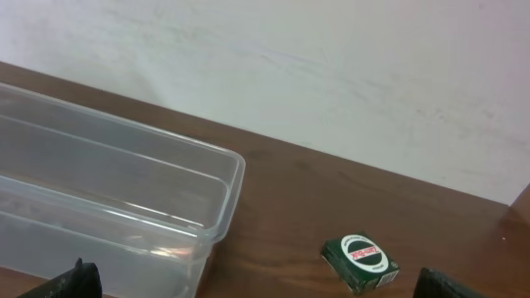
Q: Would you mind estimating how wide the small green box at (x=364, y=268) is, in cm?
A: 6.2
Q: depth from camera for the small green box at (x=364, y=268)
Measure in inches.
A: 13.2
